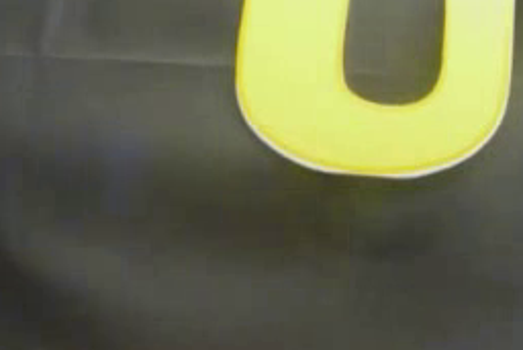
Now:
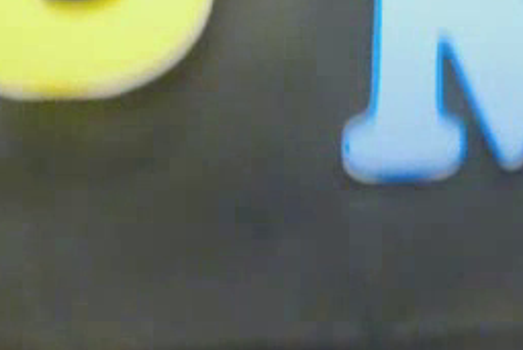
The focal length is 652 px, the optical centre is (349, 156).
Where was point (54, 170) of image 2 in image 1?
[333, 242]
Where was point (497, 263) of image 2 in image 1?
out of view
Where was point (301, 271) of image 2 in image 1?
out of view
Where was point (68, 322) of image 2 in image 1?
out of view
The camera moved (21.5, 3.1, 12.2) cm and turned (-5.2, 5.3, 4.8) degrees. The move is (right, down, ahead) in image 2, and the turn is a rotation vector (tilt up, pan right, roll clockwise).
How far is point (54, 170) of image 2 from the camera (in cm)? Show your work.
Same point in image 1: (333, 242)
Lens distortion: too large to triangulate
Estimated depth ~ 60.2 cm
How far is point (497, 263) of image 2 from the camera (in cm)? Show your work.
Same point in image 1: out of view, so can't triangulate
Estimated depth ~ 65.0 cm
